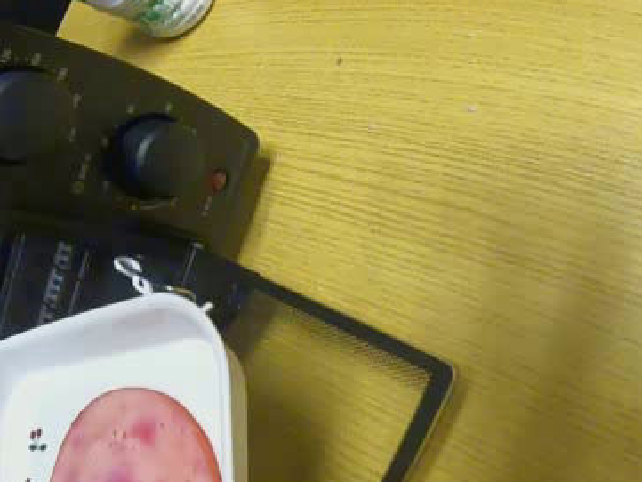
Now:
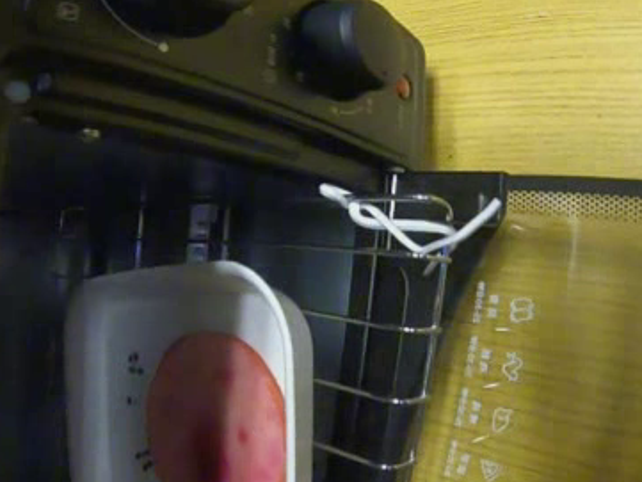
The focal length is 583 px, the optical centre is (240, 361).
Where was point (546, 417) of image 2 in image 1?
[261, 448]
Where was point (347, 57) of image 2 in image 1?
[140, 176]
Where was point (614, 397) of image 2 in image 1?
[311, 448]
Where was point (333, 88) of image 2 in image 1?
[135, 193]
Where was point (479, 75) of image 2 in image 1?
[302, 170]
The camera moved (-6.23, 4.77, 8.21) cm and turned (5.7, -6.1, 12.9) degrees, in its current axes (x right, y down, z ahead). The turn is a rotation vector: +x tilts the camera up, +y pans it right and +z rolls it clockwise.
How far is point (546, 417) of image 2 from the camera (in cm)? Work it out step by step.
Same point in image 1: (261, 448)
Lens distortion: too large to triangulate
Depth by eye ≈ 20.3 cm
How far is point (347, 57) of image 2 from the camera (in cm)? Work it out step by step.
Same point in image 1: (140, 176)
Lens distortion: too large to triangulate
Depth by eye ≈ 14.5 cm
